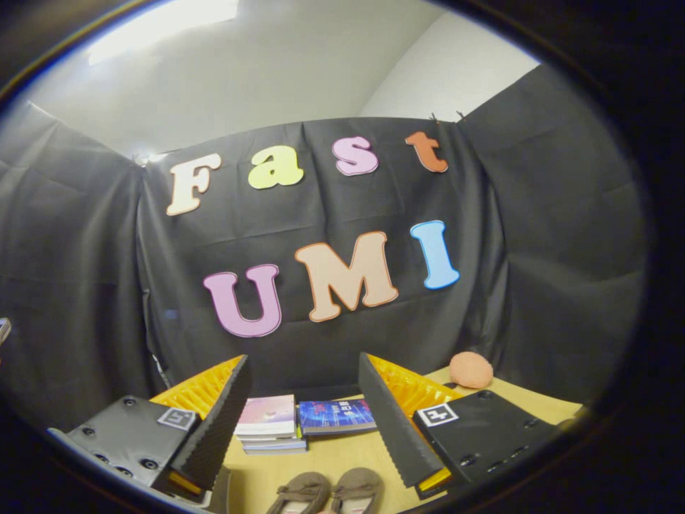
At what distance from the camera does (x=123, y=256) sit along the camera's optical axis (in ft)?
2.152

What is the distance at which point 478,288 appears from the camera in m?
0.937

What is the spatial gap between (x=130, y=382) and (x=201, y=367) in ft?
1.142

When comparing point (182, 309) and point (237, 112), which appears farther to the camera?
point (237, 112)

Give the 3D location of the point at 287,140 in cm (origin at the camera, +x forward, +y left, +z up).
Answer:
(98.8, 24.4, 65.7)

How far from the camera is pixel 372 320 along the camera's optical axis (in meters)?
0.877

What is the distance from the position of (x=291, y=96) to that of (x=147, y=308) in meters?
2.587

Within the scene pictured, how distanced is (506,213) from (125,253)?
1.760m

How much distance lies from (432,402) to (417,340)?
2.921 ft

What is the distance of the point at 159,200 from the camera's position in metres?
0.838

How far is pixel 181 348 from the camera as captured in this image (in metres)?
0.751

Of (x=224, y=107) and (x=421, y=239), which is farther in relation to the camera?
(x=224, y=107)

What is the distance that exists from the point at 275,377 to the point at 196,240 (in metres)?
0.736

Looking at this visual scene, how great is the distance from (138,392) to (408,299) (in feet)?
3.988

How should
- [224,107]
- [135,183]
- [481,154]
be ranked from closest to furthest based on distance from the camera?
[135,183], [481,154], [224,107]

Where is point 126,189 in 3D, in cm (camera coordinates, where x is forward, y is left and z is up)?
(72.0, 101.7, 40.1)

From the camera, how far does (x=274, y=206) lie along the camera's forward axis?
91.8 cm

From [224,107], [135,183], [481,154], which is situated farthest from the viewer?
[224,107]

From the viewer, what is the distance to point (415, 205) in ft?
3.275

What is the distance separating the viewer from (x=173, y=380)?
0.707m

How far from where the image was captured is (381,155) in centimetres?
103.4

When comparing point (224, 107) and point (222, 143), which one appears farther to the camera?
point (224, 107)

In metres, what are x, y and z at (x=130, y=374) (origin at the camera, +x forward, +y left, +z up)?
(0.501, 0.803, -0.525)
